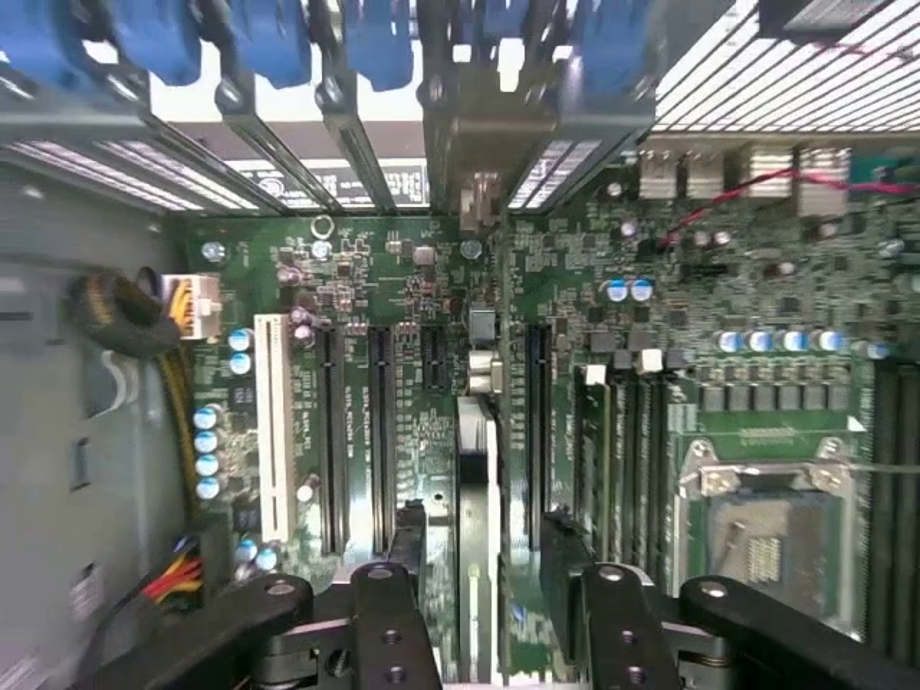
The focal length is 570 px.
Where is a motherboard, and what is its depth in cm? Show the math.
Pixel: (669, 381)
Edge pixels: (196, 448), (874, 403)
Size in pixels = sqrt((874 - 196)^2 + (448 - 403)^2) = 679 px
Real size ≈ 27.3 cm
Distance = focal length * real size / size in pixels = 570 * 27.3 / 679 = 22.9 cm
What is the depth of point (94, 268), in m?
0.171
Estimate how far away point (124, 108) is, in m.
0.111
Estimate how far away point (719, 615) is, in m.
0.088
